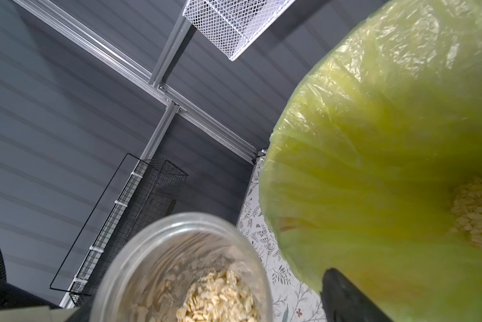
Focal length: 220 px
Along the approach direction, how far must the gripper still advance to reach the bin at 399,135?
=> 17.6 cm
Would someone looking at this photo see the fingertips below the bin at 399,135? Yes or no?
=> yes
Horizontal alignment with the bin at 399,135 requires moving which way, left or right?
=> right
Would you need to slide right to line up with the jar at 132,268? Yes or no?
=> no
